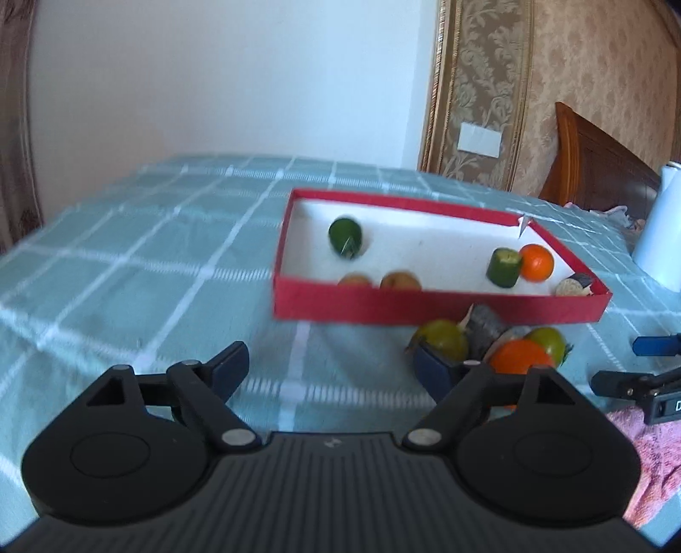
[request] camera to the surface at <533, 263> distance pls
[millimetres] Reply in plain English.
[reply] The surface at <533, 263> is at a depth of 273 mm.
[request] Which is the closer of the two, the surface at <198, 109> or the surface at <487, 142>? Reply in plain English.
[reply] Of the two, the surface at <198, 109> and the surface at <487, 142>, the one nearest the camera is the surface at <198, 109>.
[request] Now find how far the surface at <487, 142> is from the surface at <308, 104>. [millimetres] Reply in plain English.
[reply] The surface at <487, 142> lies at a distance from the surface at <308, 104> of about 567 mm.
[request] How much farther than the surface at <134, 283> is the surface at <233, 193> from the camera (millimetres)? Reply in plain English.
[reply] Relative to the camera, the surface at <233, 193> is deeper than the surface at <134, 283> by 201 mm.
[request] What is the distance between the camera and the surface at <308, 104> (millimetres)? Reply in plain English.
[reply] The camera's distance to the surface at <308, 104> comes out to 778 mm.
